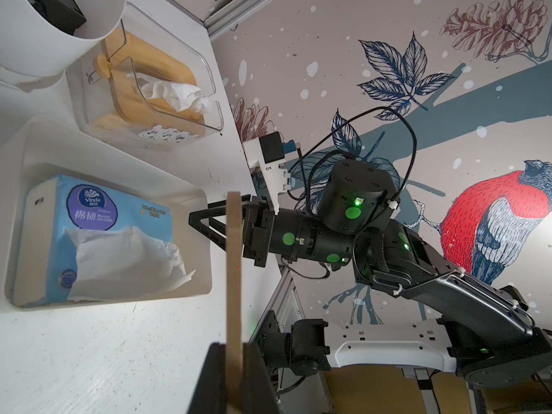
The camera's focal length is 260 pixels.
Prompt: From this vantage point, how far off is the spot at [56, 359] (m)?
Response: 0.214m.

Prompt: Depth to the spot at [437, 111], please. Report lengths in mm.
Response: 682mm.

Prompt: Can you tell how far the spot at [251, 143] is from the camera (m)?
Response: 0.291m.

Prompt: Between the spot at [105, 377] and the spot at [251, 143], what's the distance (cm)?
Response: 28.5cm.

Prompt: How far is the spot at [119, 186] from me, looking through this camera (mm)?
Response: 271mm.

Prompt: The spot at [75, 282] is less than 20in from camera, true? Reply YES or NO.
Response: YES.

